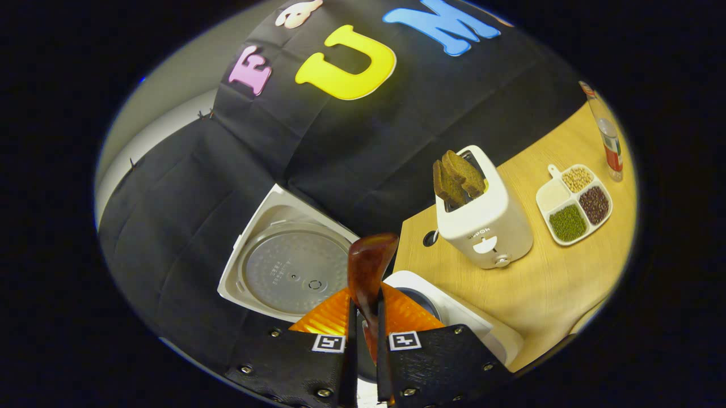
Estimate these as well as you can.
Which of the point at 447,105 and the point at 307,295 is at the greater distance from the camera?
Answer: the point at 447,105
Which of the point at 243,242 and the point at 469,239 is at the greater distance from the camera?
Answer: the point at 469,239
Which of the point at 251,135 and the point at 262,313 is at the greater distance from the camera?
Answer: the point at 251,135
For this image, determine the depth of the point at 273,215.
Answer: 195 millimetres
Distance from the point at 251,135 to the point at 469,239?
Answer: 916 millimetres
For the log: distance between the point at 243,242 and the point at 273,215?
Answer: 64 millimetres
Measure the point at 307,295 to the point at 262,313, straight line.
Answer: 88 millimetres
